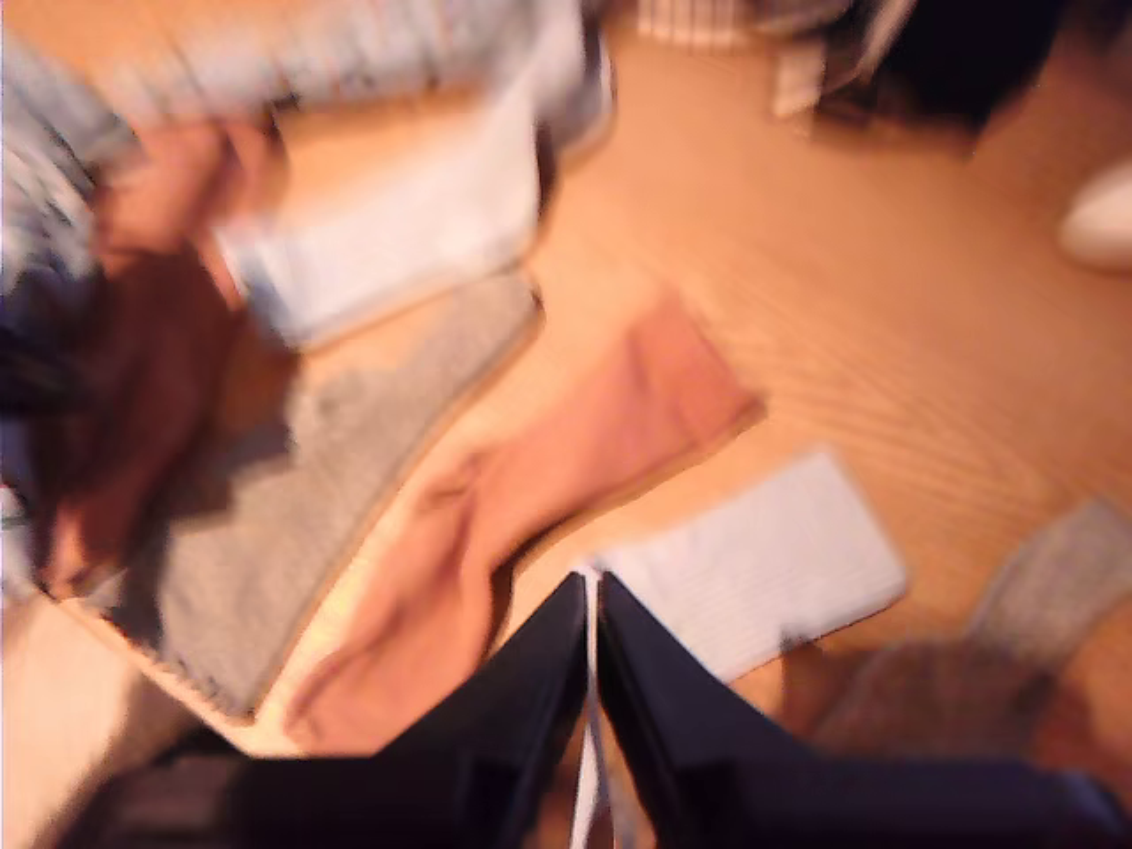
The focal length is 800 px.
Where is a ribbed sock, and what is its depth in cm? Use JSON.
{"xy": [761, 566], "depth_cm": 35.2}
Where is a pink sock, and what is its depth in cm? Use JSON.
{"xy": [533, 497], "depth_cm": 34.5}
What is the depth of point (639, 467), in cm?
35.6
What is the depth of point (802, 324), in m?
0.40
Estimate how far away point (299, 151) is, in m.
0.44
